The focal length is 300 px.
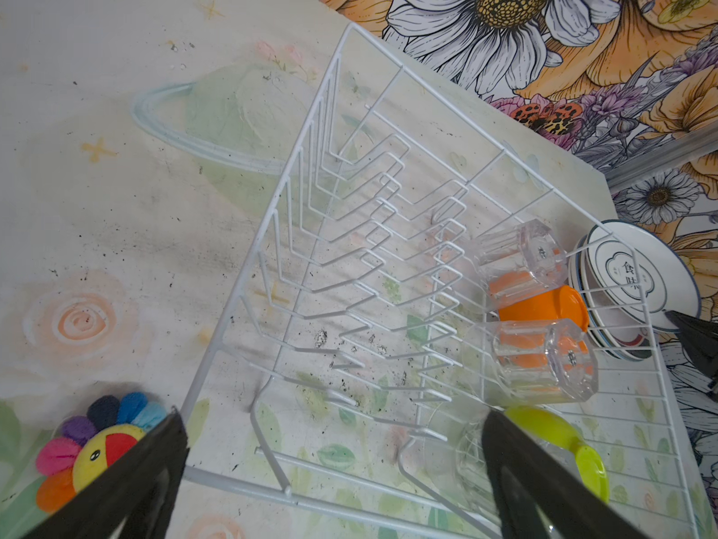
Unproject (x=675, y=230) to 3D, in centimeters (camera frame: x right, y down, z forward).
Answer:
(69.8, -8.2, 73.0)

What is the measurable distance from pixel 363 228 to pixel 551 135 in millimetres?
602

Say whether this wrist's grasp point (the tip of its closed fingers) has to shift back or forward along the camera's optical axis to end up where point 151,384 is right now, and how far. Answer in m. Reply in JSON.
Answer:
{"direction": "forward", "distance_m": 0.117}

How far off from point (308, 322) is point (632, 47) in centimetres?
68.9

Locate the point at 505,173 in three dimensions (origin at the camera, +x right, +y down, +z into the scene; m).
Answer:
(0.256, -0.161, 0.555)

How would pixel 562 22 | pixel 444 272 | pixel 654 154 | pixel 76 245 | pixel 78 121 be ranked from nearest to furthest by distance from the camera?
pixel 76 245
pixel 78 121
pixel 444 272
pixel 562 22
pixel 654 154

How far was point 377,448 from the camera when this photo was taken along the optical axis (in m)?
0.291

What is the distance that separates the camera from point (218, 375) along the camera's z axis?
0.779ft

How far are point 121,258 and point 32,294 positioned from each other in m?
0.055

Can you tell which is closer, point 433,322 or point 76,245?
point 76,245

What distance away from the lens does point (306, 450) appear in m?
0.258

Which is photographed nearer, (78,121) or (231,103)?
(78,121)

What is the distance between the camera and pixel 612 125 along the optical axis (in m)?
0.690

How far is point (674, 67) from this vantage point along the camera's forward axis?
57.0 centimetres

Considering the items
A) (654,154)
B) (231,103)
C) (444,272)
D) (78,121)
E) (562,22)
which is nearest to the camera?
(78,121)

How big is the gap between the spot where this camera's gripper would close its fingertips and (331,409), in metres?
0.198

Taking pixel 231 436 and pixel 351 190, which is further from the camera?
pixel 351 190

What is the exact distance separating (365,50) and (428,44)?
0.436ft

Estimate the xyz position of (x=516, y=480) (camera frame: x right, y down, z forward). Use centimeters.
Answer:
(4.2, 5.3, 8.7)

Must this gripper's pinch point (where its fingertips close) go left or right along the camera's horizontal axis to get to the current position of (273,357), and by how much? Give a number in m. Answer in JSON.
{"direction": "left", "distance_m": 0.068}

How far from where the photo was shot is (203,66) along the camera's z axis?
0.305 meters

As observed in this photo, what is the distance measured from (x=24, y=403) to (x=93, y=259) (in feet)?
0.307

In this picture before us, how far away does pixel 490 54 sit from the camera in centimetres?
53.6

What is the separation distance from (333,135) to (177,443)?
1.159 feet

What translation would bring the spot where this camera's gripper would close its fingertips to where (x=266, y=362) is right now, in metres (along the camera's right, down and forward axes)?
(-0.073, 0.028, 0.165)

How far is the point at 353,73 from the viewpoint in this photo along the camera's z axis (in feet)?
1.400

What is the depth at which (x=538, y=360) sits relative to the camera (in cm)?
28.4
